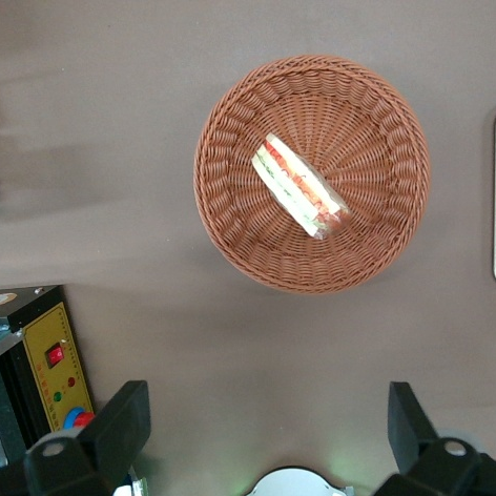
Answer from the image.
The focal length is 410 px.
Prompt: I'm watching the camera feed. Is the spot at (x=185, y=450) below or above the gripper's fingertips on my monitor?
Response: In the photo, the spot at (x=185, y=450) is below the gripper's fingertips.

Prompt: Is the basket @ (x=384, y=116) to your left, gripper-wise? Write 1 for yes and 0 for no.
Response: 0

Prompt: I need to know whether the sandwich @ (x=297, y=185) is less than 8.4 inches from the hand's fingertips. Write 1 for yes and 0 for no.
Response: 0

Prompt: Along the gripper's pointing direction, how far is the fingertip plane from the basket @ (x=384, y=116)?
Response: Estimated 37 centimeters.

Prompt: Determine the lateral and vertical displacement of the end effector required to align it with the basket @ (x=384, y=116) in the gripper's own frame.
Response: The alignment correction needed for the basket @ (x=384, y=116) in the tool frame is 12 centimeters right and 17 centimeters up.

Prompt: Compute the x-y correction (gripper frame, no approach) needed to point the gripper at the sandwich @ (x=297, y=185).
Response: It's 1 centimeter right and 8 centimeters up in the gripper's frame.

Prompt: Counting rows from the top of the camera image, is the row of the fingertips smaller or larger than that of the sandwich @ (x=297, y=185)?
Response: The row number is larger for the fingertips.

